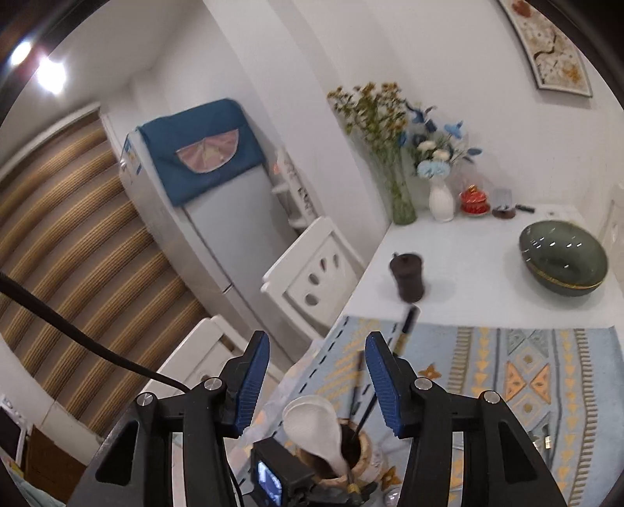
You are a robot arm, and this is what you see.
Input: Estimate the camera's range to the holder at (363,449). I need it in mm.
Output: 217mm
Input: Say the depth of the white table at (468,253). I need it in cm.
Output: 58cm
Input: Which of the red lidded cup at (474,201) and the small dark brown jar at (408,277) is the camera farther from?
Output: The red lidded cup
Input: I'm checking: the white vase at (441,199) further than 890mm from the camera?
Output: No
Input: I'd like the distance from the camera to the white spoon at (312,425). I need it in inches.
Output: 10in
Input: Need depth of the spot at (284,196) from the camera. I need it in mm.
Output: 1145mm
